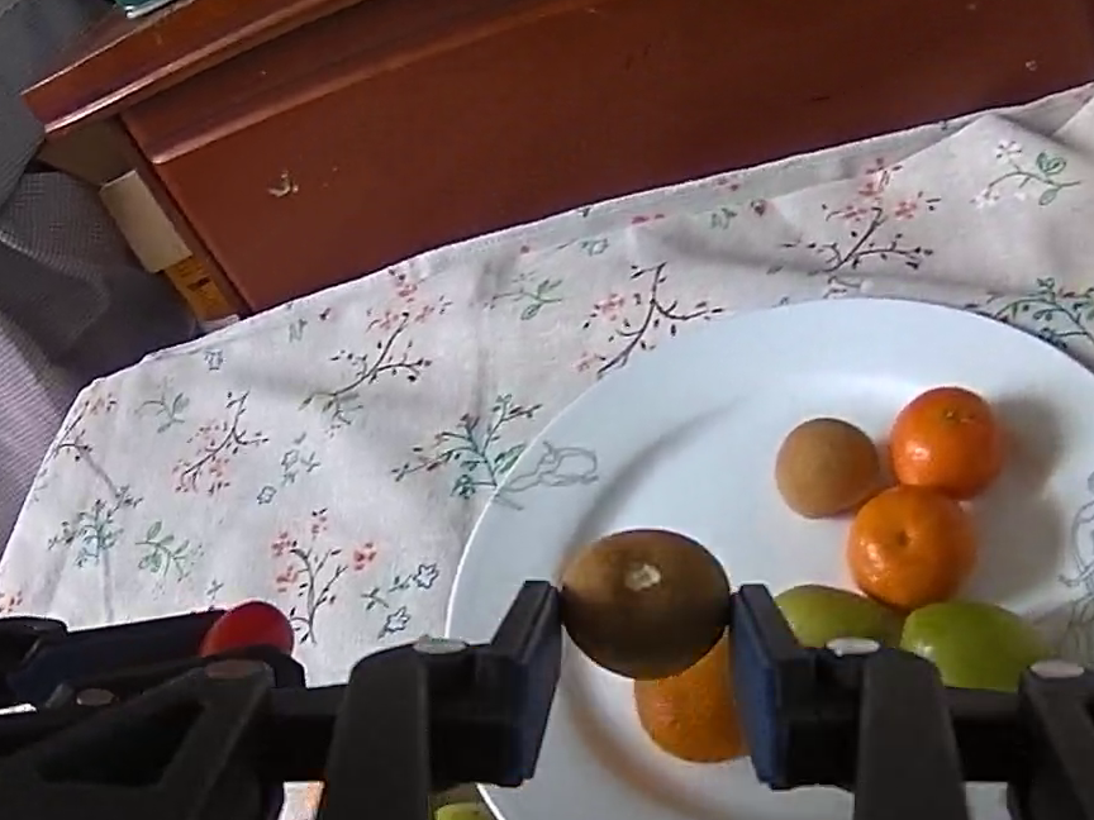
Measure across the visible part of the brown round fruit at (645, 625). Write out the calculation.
True size ≈ 2.3 cm
Endpoints: (645, 529), (645, 678)
Size in the image = 678 - 529 = 149 px
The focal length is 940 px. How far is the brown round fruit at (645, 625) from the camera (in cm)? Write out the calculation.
Depth = focal length · true size / size in the image = 940 · 2.3 / 149 = 14.5 cm
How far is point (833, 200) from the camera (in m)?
0.368
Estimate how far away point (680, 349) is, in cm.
31.7
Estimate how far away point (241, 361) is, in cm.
42.7
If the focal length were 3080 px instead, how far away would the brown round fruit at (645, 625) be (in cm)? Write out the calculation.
Depth = focal length · true size / size in the image = 3080 · 2.3 / 149 = 47.5 cm
